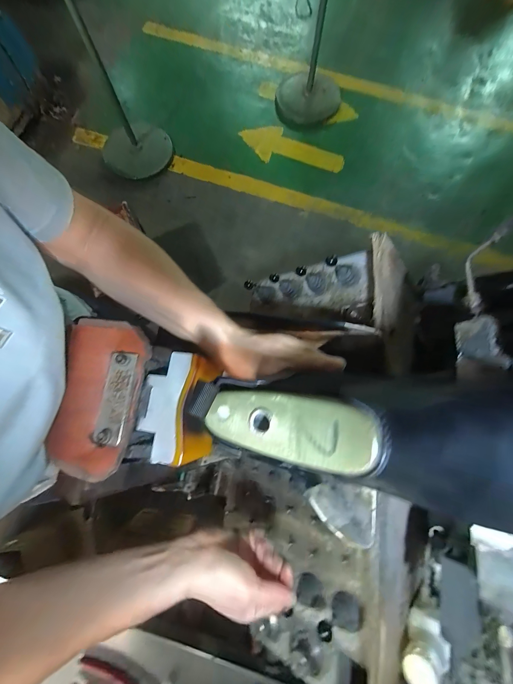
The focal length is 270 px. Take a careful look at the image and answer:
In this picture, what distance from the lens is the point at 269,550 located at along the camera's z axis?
320 mm

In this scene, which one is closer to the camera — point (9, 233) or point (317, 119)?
point (9, 233)

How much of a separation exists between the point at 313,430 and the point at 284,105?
266.0 cm

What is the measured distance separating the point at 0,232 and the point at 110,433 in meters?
0.185

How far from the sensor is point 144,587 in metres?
0.273

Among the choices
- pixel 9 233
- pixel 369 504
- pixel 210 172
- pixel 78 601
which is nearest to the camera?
pixel 9 233

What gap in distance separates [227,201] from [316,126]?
98.3 cm

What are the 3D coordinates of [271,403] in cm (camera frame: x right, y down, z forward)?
(0.9, 3.6, 15.4)

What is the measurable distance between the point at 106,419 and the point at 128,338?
3.11 inches

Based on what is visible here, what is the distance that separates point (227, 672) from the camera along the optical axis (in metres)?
0.491

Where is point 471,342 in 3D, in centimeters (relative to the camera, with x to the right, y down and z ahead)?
(18.9, 0.1, 23.4)

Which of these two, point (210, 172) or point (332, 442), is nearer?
point (332, 442)

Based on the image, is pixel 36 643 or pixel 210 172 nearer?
pixel 36 643

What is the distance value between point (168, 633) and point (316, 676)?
28.8 centimetres

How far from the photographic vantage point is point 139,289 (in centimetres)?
29.4

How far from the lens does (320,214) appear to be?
5.418 ft

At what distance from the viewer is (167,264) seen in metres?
0.308

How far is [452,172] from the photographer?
1.856m

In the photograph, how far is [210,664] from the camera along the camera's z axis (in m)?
0.495

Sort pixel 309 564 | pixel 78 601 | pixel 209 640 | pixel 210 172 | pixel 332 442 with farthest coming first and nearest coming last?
pixel 210 172, pixel 209 640, pixel 309 564, pixel 78 601, pixel 332 442

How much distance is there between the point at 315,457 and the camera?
0.441 feet

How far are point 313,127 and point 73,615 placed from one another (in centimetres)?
256.0

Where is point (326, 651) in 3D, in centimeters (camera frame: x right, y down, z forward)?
(10.9, 48.4, 41.7)
